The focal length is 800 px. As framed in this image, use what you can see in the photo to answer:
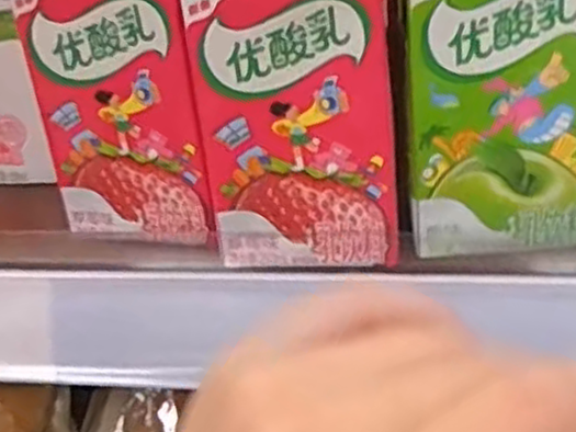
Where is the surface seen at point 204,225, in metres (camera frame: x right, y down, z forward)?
(-0.031, 0.002, 0.305)

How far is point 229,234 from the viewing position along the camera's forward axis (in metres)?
0.290

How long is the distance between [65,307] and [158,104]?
0.082 meters

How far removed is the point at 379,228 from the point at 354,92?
2.05 inches

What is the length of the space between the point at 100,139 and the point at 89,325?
0.069 m

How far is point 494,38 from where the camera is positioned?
0.247 m

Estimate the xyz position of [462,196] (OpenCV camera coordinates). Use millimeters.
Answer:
(60, -8, 276)

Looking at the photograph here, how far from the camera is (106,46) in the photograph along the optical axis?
275 millimetres

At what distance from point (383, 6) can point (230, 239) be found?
10.3cm

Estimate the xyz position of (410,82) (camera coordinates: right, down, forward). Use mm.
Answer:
(40, -44, 255)

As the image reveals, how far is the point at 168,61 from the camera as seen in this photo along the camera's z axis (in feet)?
0.883

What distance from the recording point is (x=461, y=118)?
263 millimetres

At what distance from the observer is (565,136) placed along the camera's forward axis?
0.865ft

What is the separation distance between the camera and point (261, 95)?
26.1 cm

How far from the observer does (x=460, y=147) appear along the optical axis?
0.268m

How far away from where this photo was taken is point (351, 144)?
0.264 meters

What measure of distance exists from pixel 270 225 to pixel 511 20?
0.359 ft

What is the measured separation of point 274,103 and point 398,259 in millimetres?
73
